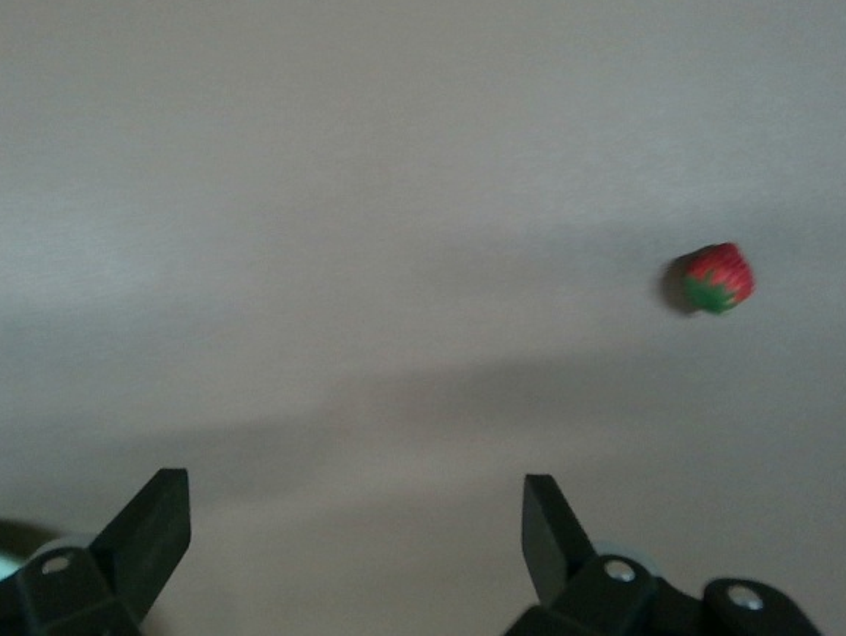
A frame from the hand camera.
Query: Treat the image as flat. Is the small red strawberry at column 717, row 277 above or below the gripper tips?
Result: The small red strawberry at column 717, row 277 appears above the gripper tips in the image.
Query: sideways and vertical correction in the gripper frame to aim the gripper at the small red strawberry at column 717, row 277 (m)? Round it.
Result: Shift 0.17 m to the right and 0.06 m up.
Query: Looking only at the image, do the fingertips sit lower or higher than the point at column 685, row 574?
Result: In the image, the fingertips appear higher than the point at column 685, row 574.
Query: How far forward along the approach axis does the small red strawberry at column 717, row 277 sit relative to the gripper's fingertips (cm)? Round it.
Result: 11 cm.
